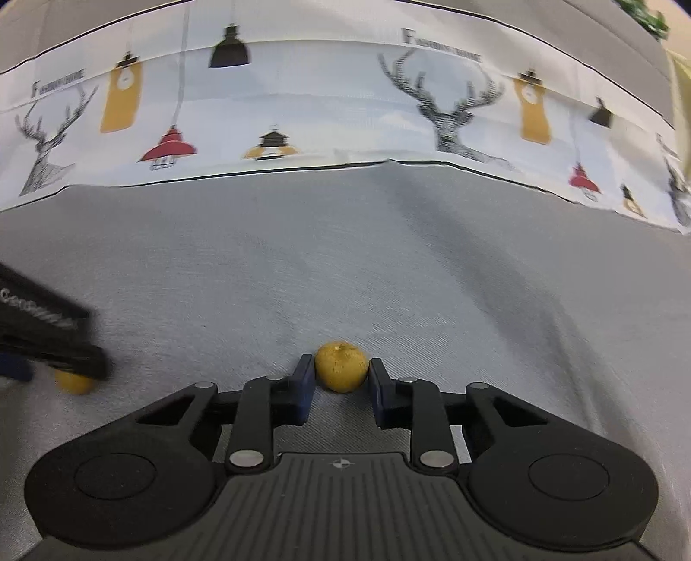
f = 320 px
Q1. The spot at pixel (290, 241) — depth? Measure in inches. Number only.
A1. 9.1

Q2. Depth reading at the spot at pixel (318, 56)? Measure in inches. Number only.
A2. 13.4

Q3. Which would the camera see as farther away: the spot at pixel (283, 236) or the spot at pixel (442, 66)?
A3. spot at pixel (442, 66)

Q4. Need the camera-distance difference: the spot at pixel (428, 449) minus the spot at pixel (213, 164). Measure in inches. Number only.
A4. -10.2

